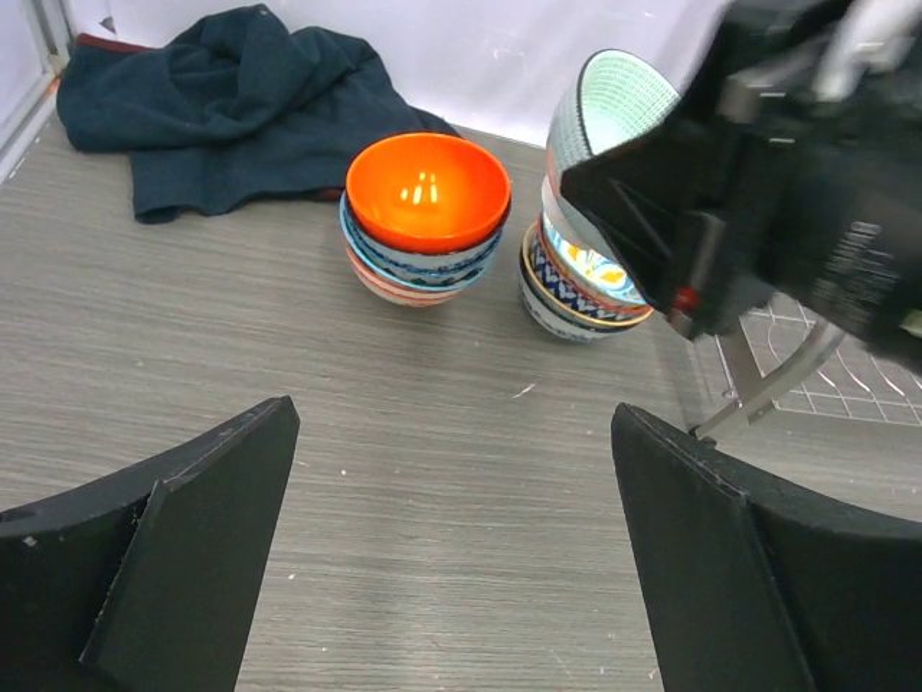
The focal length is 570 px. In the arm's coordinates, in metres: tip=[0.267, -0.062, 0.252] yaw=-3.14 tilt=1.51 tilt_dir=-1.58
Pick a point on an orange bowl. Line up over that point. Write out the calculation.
Orange bowl: pixel (430, 193)
Where the gripper would land: (353, 602)
Gap right in the image ≈ 0.013 m
Gap up in the image ≈ 0.262 m
Image right, in the arm's axes = (cos(yaw), sin(yaw)) = (cos(-3.14), sin(-3.14)) = (-1.000, -0.002)
Image up, in the arm's axes = (-sin(yaw), cos(yaw)) = (0.002, -1.000)
Move = gap right · image right + gap up · image up = 0.013 · (-1.000, -0.002) + 0.262 · (0.002, -1.000) = (-0.012, -0.262) m
New position = tip + move = (0.267, -0.062) + (-0.012, -0.262) = (0.255, -0.324) m
Distance to move = √((-0.012)² + (-0.262)²) = 0.262 m
Lined up already (within 0.02 m)? 0.262 ≥ 0.02, so no
